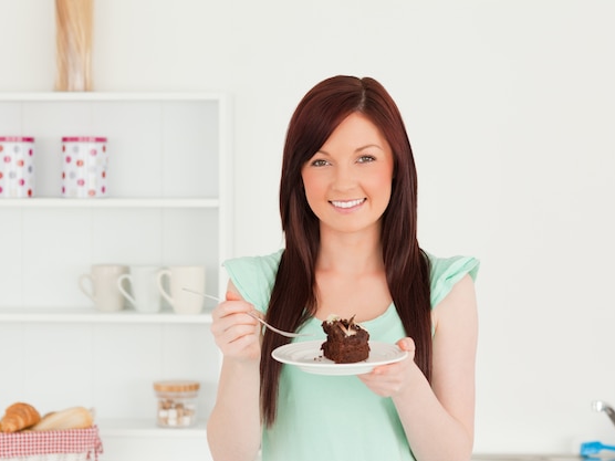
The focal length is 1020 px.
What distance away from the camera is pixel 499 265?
250 centimetres

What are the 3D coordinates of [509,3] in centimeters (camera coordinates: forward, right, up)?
(248, 49, 55)

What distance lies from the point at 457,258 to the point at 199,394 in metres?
1.29

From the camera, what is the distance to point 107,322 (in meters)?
2.55

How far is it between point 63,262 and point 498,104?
3.76 feet

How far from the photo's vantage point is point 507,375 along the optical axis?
2508 mm

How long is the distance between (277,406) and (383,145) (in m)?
0.38

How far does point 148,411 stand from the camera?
2555 mm

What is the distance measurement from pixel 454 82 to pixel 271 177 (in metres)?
0.50

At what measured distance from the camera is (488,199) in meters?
2.50

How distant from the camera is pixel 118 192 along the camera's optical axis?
99.9 inches

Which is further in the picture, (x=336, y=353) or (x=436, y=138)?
(x=436, y=138)

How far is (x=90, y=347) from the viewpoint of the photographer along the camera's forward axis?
2559 millimetres

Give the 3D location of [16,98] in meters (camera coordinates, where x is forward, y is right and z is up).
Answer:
(2.43, -0.69, 0.31)

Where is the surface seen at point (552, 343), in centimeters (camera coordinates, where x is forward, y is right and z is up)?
(250, 60, -28)

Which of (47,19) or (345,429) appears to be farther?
(47,19)

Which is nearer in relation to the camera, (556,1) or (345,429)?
(345,429)

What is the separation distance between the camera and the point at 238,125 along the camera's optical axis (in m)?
2.51

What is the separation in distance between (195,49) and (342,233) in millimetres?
1244

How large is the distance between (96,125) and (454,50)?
90 centimetres

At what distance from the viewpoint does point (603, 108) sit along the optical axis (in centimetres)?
249
